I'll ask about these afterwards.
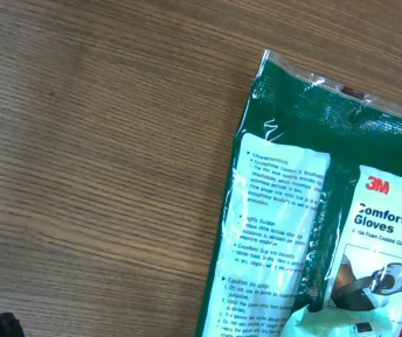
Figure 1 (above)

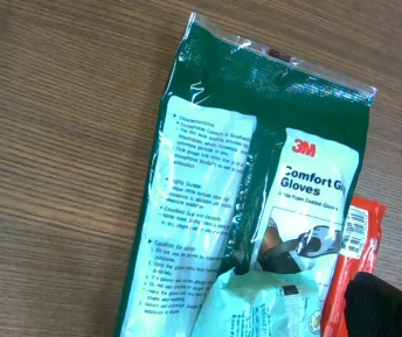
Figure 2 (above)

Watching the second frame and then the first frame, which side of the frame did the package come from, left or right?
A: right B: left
B
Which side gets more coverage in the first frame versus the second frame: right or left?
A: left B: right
A
